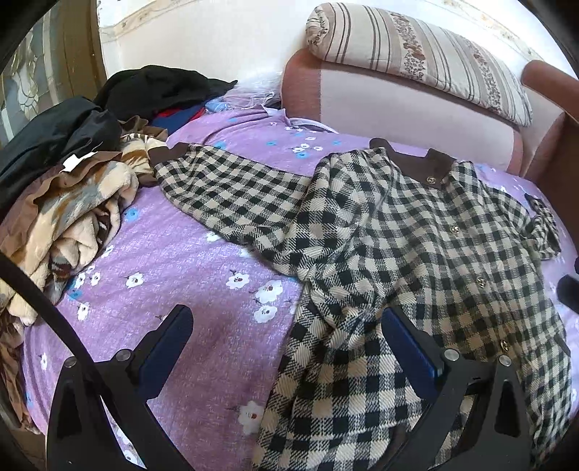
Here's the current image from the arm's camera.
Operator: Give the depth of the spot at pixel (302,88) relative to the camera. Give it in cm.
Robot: 46.0 cm
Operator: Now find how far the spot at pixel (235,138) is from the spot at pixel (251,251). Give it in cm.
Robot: 28.9 cm
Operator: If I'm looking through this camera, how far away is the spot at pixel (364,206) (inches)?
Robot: 8.8 in
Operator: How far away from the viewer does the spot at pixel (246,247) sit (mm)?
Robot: 241 mm
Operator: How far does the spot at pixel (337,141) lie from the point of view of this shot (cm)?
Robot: 44.0 cm
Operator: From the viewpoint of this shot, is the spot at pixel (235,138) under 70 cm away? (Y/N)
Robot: Y
